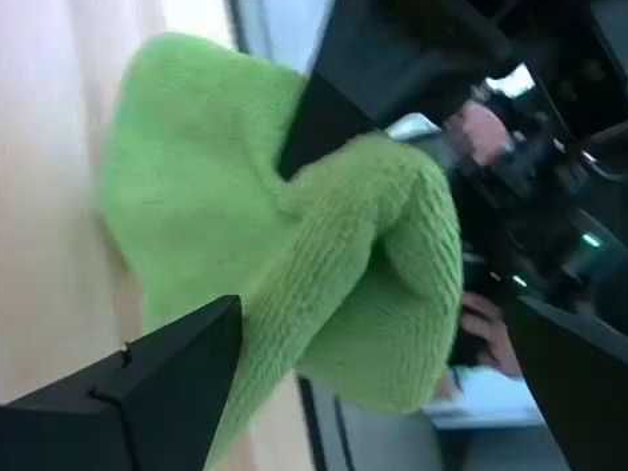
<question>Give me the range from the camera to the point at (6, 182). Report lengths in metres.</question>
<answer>0.167</answer>
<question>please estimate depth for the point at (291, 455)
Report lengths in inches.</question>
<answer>11.2</answer>
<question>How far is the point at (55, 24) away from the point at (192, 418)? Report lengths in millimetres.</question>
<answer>200</answer>
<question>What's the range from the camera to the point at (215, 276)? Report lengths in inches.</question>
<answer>6.1</answer>
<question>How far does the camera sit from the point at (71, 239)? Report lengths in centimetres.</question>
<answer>18.4</answer>
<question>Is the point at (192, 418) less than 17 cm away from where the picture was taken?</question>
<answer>yes</answer>
